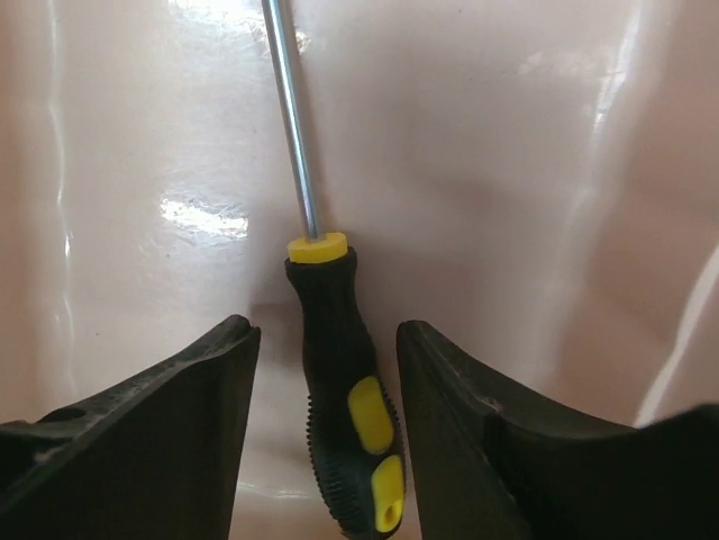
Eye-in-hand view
Guess how far the screwdriver at pixel (347,377) is from the lens. I need it in millimetres. Roughly 137 mm.
closer one? the point at (299,311) / the point at (233,330) The point at (233,330) sits closer.
More than 50 mm between the camera and the point at (347,155)? Yes or no? Yes.
Which lies at the greater depth: the point at (299,501) or the point at (306,79)? The farther one is the point at (299,501).
